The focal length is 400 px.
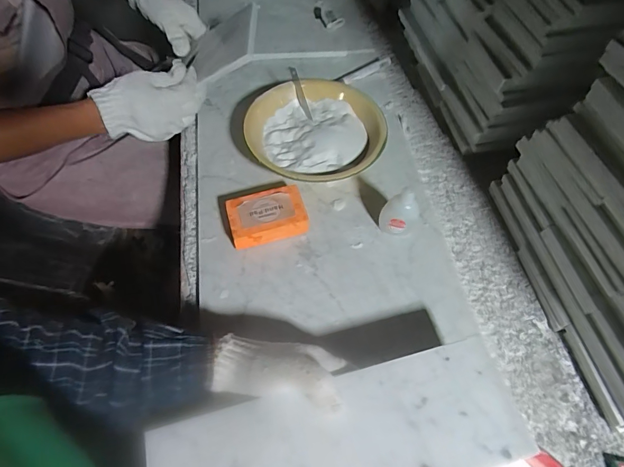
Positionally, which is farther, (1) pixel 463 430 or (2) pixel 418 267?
(2) pixel 418 267

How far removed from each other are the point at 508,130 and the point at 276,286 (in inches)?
14.38

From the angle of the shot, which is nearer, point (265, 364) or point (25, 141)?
point (265, 364)

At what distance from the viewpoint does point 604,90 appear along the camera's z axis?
36.2 centimetres

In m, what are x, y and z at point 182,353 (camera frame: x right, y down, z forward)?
(-0.111, 0.103, 0.338)

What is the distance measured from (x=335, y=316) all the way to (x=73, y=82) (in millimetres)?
544

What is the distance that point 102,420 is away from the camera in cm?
30.3

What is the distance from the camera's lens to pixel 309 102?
0.590 metres

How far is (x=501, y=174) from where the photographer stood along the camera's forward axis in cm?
53.2

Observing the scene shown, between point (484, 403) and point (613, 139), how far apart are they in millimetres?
265

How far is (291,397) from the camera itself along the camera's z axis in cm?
33.7

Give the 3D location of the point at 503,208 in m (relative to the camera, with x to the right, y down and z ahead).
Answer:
(0.254, -0.033, 0.524)

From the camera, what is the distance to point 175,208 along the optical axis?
671 millimetres

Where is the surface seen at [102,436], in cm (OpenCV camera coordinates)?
(-15.8, 15.3, 29.9)

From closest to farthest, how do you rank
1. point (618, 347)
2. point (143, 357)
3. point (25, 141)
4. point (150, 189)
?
point (143, 357) → point (618, 347) → point (25, 141) → point (150, 189)

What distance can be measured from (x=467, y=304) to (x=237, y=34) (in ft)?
1.510

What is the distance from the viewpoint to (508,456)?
0.319m

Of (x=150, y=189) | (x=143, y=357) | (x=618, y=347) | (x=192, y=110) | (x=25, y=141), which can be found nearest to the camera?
(x=143, y=357)

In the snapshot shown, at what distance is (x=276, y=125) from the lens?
0.566m

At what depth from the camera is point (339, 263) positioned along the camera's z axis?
0.474m

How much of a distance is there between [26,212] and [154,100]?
0.384m

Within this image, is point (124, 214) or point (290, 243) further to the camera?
point (124, 214)

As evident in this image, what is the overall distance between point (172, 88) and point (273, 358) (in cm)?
38.8
